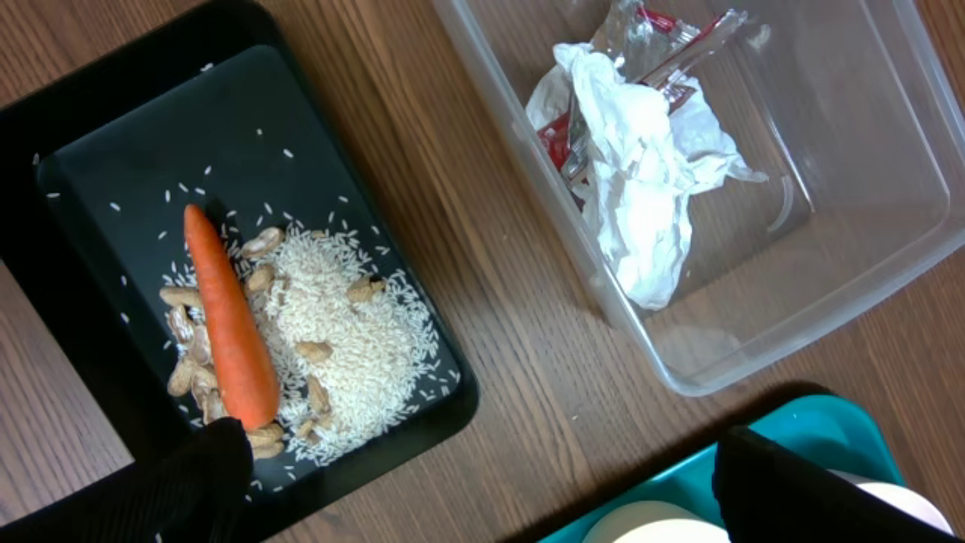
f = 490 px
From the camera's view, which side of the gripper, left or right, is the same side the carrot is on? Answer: left
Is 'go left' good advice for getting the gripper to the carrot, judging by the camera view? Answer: yes
